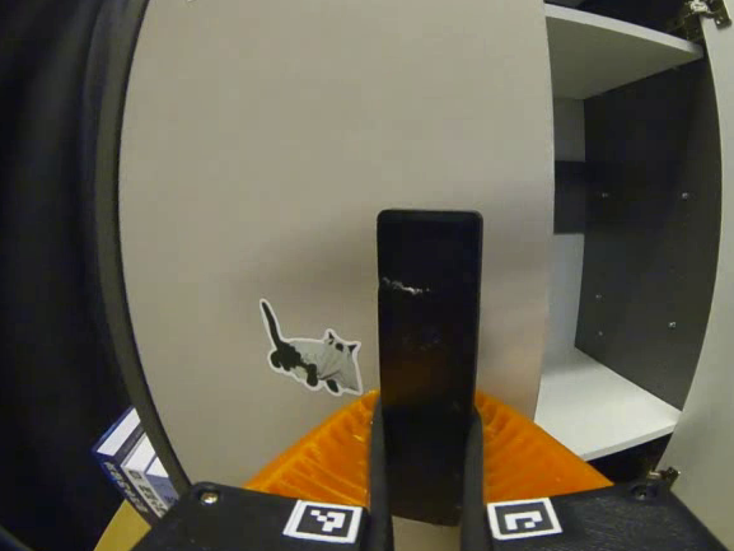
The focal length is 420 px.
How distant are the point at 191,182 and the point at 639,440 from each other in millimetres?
458

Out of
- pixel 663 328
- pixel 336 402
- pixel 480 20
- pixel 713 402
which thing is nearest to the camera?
pixel 480 20

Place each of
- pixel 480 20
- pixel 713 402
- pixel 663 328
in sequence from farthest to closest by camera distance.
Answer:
1. pixel 663 328
2. pixel 713 402
3. pixel 480 20

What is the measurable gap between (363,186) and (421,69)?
5.7 centimetres

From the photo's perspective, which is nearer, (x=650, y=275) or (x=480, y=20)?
(x=480, y=20)

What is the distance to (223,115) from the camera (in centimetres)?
17.6

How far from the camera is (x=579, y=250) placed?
54.0 centimetres

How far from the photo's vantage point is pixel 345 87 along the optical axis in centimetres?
14.9

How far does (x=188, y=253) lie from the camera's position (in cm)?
19.9

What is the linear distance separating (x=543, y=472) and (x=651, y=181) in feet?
1.397

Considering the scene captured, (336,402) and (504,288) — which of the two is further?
(336,402)

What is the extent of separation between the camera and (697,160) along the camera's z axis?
0.917ft

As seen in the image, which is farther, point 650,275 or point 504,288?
point 650,275

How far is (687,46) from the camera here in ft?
0.748

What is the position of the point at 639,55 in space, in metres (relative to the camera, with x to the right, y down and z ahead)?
(0.259, -0.234, 0.270)

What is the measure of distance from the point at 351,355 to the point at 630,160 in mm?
438

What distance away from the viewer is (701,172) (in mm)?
277

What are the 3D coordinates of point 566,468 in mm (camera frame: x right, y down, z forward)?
(48, 59, 85)

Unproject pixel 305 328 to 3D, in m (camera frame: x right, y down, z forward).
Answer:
(-0.027, 0.027, 0.176)

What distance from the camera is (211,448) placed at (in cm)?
23.2

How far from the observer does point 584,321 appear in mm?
550

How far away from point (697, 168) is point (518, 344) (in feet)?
1.072

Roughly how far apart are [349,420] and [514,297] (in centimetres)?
7.3
